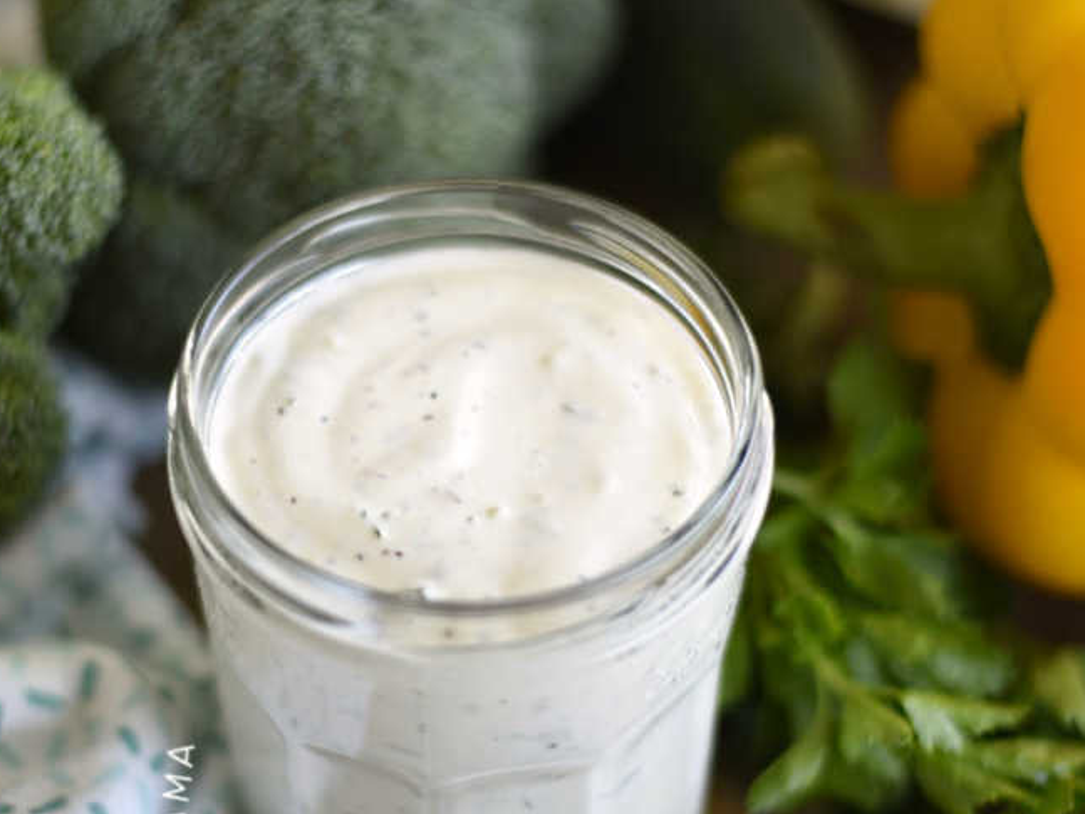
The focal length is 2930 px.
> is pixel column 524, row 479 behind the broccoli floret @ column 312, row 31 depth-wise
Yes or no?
No.
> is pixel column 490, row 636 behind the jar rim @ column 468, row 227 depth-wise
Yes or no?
No.
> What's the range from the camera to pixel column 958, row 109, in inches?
Roughly 16.9 in.
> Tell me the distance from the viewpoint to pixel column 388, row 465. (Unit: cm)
Approximately 35.9 cm.
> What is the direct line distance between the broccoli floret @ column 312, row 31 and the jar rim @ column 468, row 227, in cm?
Straight line: 5.2 cm.
